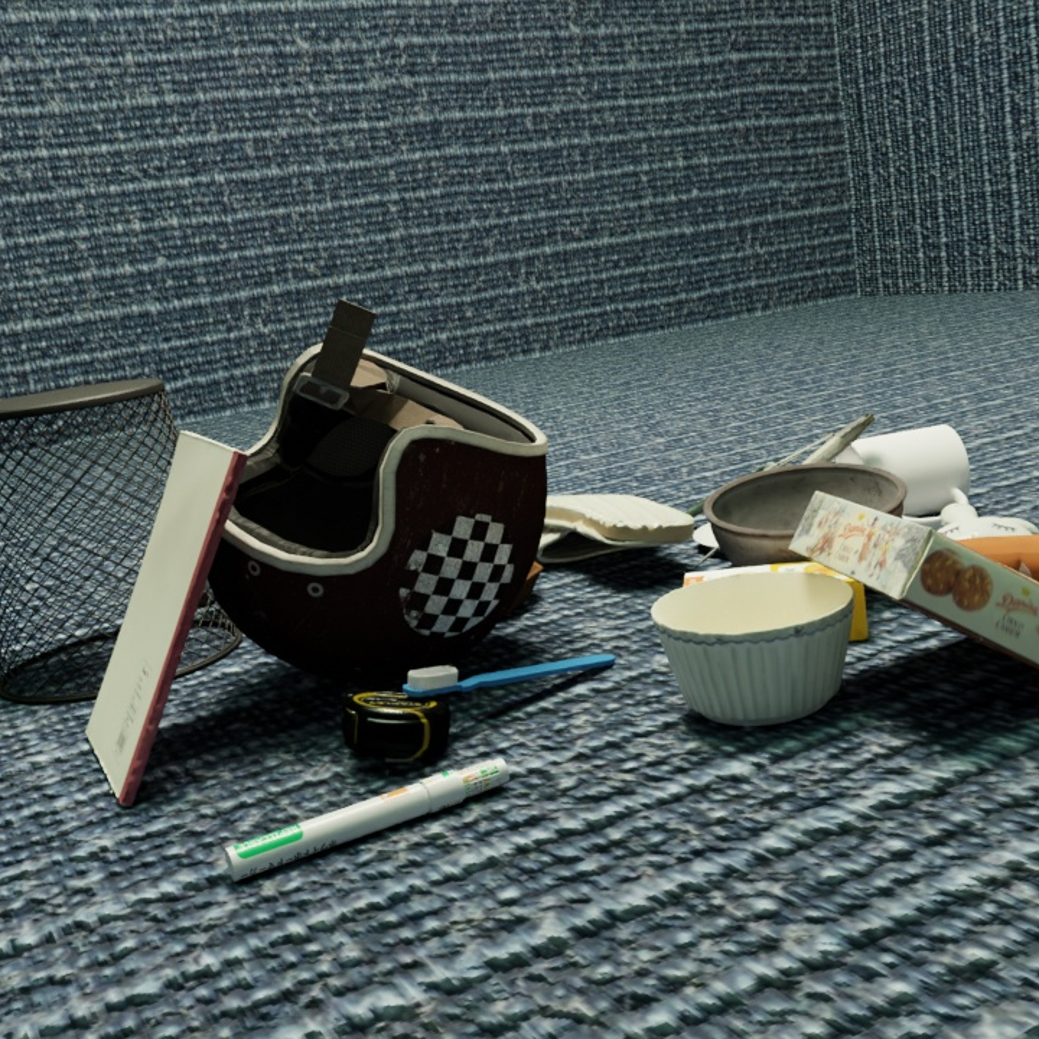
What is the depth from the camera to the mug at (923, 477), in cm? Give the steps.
Edge pixels: (835, 459), (968, 459)
Actual span across the line of sight: about 11.3 cm
Span in pixels = 968 - 835 = 133 px
Focal length: about 1320 px
Distance from the camera = focal length * actual span / span in pixels = 1320 * 11.3 / 133 = 112.2 cm
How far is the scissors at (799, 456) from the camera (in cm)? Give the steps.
Edge pixels: (697, 546), (868, 412)
Actual span across the line of sight: about 17.9 cm
Span in pixels = sqrt((868 - 697)^2 + (546 - 412)^2) = 217 px
Distance from the camera = focal length * actual span / span in pixels = 1320 * 17.9 / 217 = 108.9 cm
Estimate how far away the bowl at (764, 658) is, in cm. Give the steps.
Edge pixels: (650, 614), (852, 614)
Actual span across the line of sight: about 11.5 cm
Span in pixels = 852 - 650 = 202 px
Distance from the camera = focal length * actual span / span in pixels = 1320 * 11.5 / 202 = 75.1 cm
